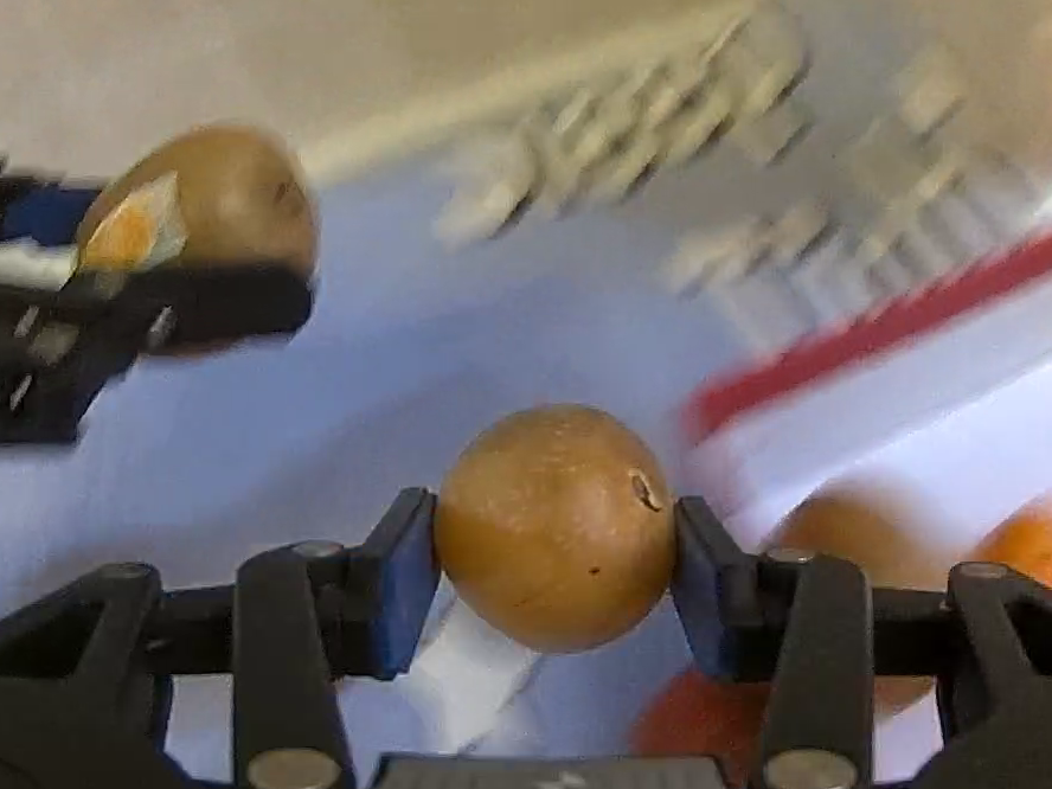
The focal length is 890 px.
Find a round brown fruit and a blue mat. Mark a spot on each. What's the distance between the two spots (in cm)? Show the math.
Round brown fruit: at (556, 524), depth: about 11.9 cm
Blue mat: at (364, 387), depth: about 36.1 cm
Gap across the image: about 8.1 cm
Depth gap = 36.1 - 11.9 = 24.2 cm
Total distance = sqrt(gap across the image^2 + depth gap^2) = sqrt(8.1^2 + 24.2^2) = 25.5 cm
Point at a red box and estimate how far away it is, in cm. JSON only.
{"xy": [968, 281], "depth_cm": 25.3}
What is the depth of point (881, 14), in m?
0.366
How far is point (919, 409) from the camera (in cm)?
28.6
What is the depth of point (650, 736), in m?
0.224
